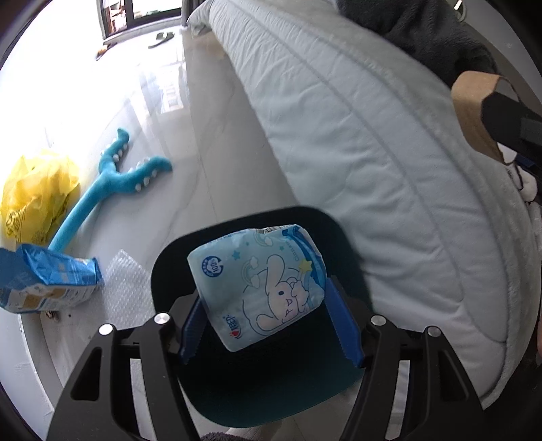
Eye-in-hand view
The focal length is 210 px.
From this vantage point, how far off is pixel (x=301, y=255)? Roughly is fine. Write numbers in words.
One hundred twenty millimetres.
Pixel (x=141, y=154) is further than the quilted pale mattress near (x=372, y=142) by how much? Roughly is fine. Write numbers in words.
Three hundred fifty-eight millimetres.
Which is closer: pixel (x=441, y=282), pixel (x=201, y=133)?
Pixel (x=441, y=282).
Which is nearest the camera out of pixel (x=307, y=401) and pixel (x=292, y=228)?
Pixel (x=292, y=228).
